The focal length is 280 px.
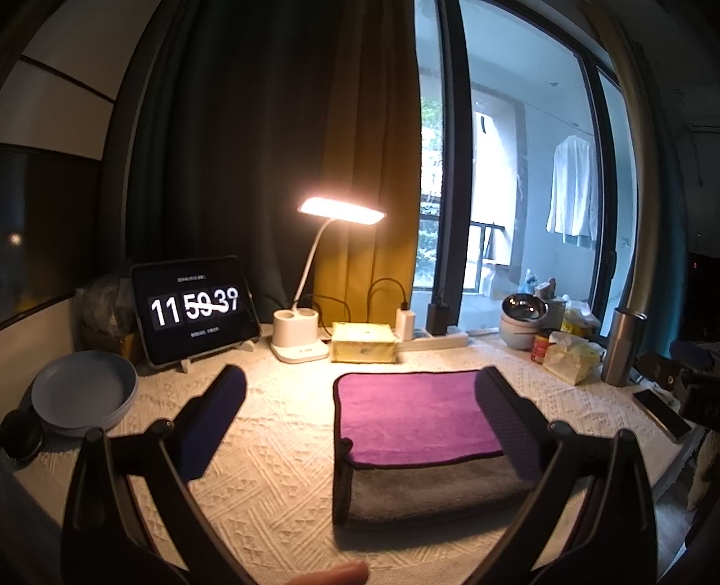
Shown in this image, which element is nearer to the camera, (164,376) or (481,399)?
(481,399)

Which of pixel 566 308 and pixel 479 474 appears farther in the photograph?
pixel 566 308

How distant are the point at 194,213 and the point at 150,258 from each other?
15.5 centimetres

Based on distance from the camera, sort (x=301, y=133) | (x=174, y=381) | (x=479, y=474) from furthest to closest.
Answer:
1. (x=301, y=133)
2. (x=174, y=381)
3. (x=479, y=474)

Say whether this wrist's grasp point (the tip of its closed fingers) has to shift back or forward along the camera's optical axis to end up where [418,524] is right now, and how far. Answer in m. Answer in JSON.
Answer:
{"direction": "forward", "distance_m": 0.042}

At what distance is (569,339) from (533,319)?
114mm

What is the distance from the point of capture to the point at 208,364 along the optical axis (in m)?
0.42

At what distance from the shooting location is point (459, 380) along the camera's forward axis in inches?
17.35

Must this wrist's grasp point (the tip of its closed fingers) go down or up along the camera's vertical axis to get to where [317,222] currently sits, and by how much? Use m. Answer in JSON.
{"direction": "up", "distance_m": 0.182}

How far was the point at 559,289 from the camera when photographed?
6.059 feet

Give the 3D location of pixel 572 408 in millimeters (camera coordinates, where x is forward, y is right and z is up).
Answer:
(325, 358, -196)

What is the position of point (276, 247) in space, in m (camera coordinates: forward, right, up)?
(0.565, -0.174, 0.093)

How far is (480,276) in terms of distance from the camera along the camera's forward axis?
234.6 cm

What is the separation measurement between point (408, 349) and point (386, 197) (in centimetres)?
32.4

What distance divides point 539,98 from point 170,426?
8.814 feet

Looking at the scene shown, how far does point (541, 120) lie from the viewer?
169.7 centimetres

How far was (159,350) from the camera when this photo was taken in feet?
1.19

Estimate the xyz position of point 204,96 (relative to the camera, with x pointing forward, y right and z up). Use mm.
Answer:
(436, -351, 444)

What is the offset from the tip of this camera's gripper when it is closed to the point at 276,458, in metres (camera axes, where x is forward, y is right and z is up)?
(0.124, -0.089, -0.150)

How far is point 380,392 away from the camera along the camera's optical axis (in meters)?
0.41

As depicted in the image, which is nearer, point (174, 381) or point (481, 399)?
point (481, 399)

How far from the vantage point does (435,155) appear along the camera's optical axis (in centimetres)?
75.2

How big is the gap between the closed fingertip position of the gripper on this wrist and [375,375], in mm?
343

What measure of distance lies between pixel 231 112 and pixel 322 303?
485mm

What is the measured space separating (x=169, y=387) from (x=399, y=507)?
0.36 metres

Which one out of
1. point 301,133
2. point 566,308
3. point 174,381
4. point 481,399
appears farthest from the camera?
point 566,308

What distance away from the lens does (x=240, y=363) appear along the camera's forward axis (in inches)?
17.73
